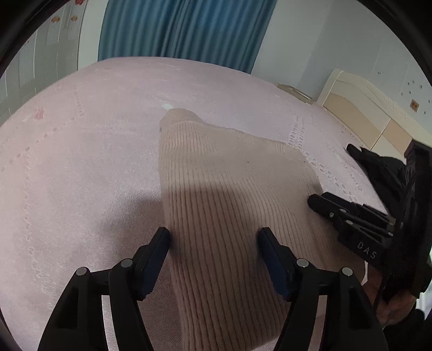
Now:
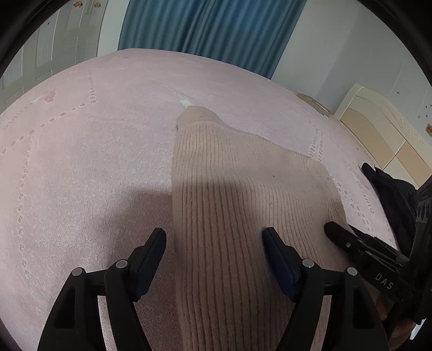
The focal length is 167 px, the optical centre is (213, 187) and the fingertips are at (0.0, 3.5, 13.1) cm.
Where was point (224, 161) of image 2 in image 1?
[203, 152]
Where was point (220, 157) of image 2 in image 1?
[199, 149]
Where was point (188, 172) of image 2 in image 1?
[171, 166]
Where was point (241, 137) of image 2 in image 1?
[219, 131]
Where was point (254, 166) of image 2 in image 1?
[231, 155]
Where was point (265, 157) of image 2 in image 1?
[242, 147]
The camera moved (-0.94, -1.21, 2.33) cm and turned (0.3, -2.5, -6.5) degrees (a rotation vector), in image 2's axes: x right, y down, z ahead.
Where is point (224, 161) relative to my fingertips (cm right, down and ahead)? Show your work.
Same point in image 1: (203, 152)
Lens distortion: small
Corrected for the turn = (203, 152) rotated by (-0.3, 2.5, 6.5) degrees = (214, 152)
Shift in x = 214 − 224 = -10 px
Pixels from centre = 214 − 213 = 1 px
Depth = (focal length × move right − pixels from centre × move ahead) / shift = (167 × (-0.94) − 1 × 2.33) / (-10) = (-156.98 − 2.33) / (-10) = -159.31 / (-10) = 15.9 cm
Right of the camera = (x − centre x) × depth / focal length = (224 − 213) × 15.9 / 167 = 1.0 cm
Down from the camera = (y − centre y) × depth / focal length = (161 − 187) × 15.9 / 167 = -2.5 cm
From the fingertips = (right, down, depth) − fingertips = (1.0, -2.5, 15.9) − (0.0, 3.5, 13.1) = (1.0, -6.0, 2.8) cm
Between the fingers? no
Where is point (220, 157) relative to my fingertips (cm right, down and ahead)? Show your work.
Same point in image 1: (199, 149)
Lens distortion: small
Corrected for the turn = (199, 149) rotated by (-0.3, 2.5, 6.5) degrees = (211, 149)
Shift in x = 211 − 220 = -9 px, too small to triangulate
Depth by eye ≈ 16.8 cm
Right of the camera = (x − centre x) × depth / focal length = (220 − 213) × 16.8 / 167 = 0.7 cm
Down from the camera = (y − centre y) × depth / focal length = (157 − 187) × 16.8 / 167 = -3.0 cm
From the fingertips = (right, down, depth) − fingertips = (0.7, -3.0, 16.8) − (0.0, 3.5, 13.1) = (0.7, -6.5, 3.7) cm
Between the fingers? no
